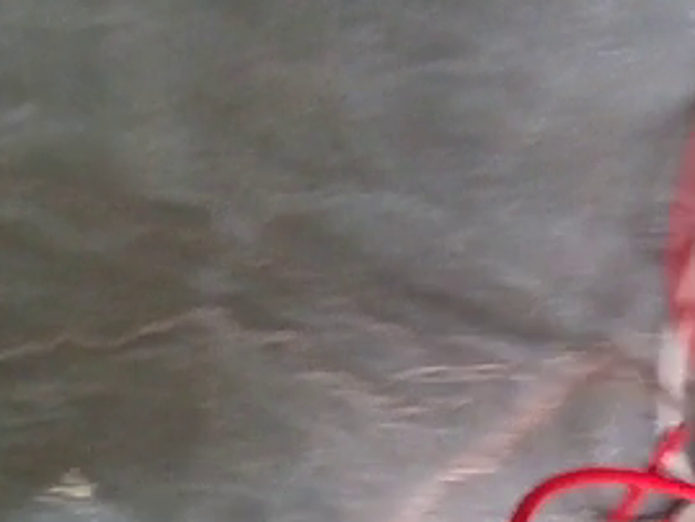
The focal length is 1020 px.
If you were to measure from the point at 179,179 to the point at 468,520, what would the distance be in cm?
6.1

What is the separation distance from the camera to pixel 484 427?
0.12 metres

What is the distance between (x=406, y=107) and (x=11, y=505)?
0.05 m

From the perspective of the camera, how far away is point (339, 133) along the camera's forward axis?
0.292 ft

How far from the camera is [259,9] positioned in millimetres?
81

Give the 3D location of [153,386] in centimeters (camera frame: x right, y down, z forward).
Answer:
(-1.7, 1.1, 9.0)

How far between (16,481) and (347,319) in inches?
1.28

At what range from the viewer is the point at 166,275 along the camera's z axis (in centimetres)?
8.6

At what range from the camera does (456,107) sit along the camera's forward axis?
94 mm

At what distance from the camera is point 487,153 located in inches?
3.88

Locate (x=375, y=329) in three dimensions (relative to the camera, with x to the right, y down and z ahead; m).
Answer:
(0.003, 0.007, 0.101)

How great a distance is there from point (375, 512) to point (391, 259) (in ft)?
0.10

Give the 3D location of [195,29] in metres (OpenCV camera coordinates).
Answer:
(-0.011, -0.016, 0.079)

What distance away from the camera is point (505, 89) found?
0.10 meters

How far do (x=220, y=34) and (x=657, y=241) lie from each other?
6.1 cm

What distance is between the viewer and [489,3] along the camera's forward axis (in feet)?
0.30

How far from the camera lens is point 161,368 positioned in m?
0.09
